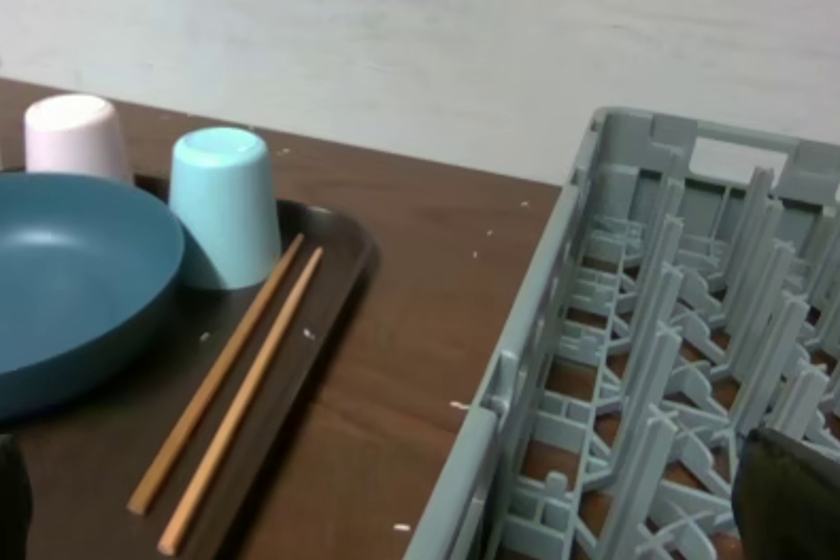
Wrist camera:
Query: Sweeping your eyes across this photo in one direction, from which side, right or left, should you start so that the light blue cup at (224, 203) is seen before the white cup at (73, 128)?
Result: right
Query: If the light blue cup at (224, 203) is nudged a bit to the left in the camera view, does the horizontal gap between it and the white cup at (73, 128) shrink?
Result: yes
